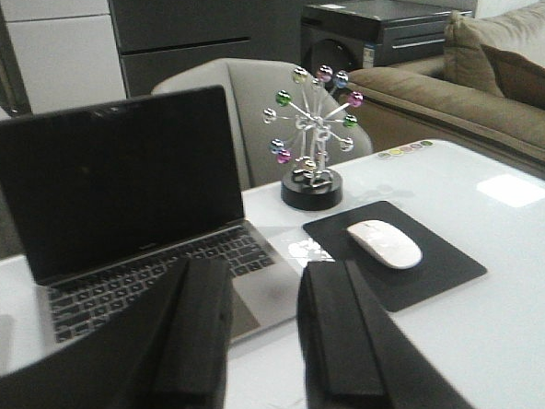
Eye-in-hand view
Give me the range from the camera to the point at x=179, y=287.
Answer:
0.10 m.
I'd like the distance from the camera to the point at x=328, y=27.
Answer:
2.06 m.
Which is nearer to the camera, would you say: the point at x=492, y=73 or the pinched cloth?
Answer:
Pinched cloth not found.
